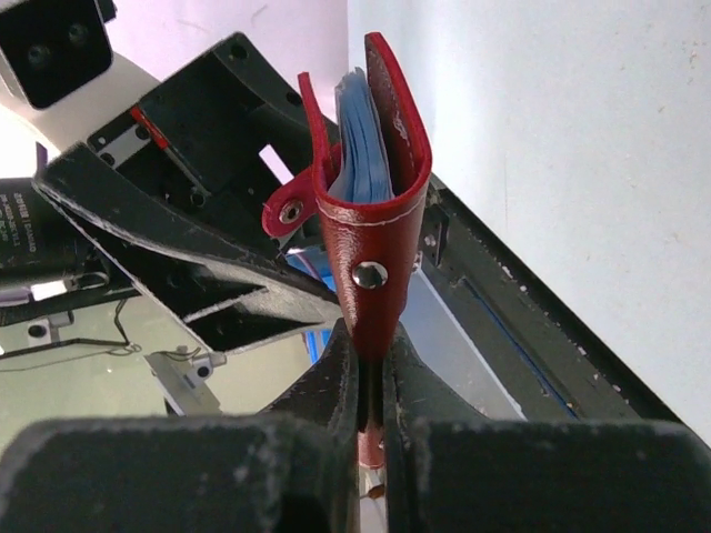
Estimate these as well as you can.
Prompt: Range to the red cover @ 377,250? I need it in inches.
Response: I'd estimate 3.5 inches.

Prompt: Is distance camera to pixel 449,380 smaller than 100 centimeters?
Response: yep

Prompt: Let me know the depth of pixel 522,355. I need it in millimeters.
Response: Maybe 424 millimeters.

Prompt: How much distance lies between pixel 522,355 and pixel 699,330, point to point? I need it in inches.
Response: approx 7.1 inches

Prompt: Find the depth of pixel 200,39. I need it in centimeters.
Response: 69.7 centimeters.

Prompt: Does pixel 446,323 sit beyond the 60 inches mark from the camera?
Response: nope

